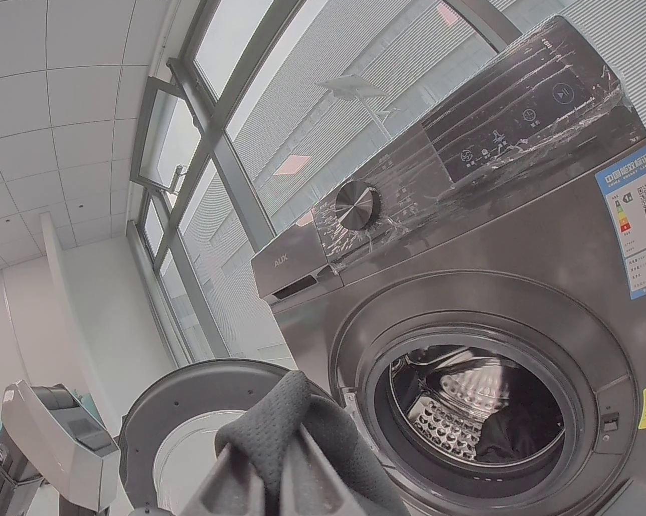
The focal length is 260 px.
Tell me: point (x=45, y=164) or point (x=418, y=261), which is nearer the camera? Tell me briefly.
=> Going with point (x=418, y=261).
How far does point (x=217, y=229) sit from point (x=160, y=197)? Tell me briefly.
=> About 131 cm apart.
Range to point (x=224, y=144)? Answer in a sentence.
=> Its depth is about 164 cm.
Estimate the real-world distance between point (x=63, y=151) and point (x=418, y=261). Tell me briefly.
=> Looks like 306 cm.
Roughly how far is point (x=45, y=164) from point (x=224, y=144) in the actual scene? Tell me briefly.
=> About 198 cm, straight-line.
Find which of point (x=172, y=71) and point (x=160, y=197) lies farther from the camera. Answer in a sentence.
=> Point (x=160, y=197) is further away.
